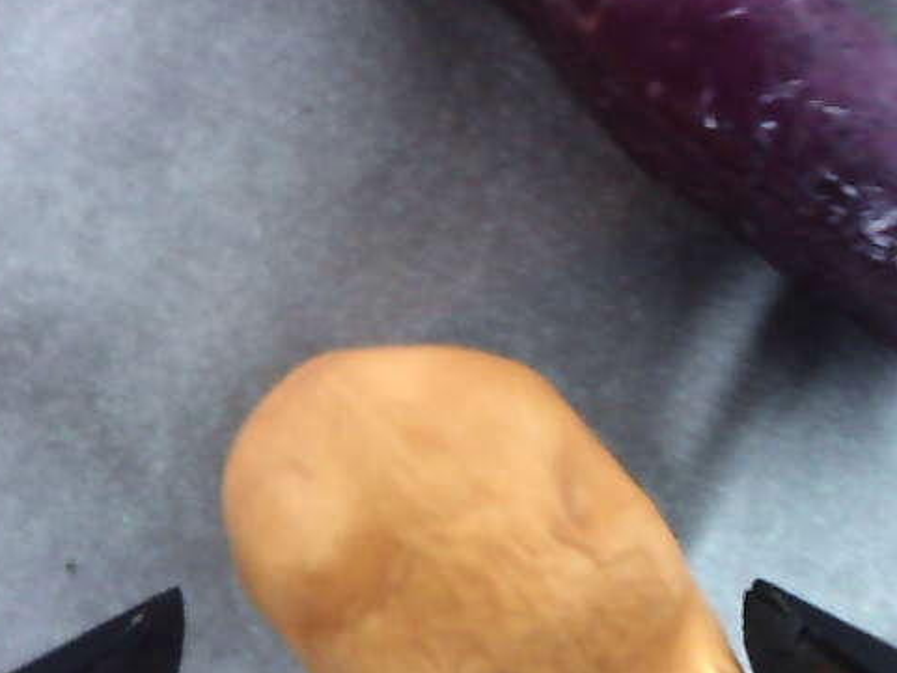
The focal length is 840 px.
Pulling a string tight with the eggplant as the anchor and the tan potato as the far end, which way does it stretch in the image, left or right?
left
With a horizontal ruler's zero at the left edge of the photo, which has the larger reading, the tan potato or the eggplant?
the eggplant
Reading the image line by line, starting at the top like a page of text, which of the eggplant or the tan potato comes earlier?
the eggplant
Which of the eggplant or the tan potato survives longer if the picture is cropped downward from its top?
the tan potato
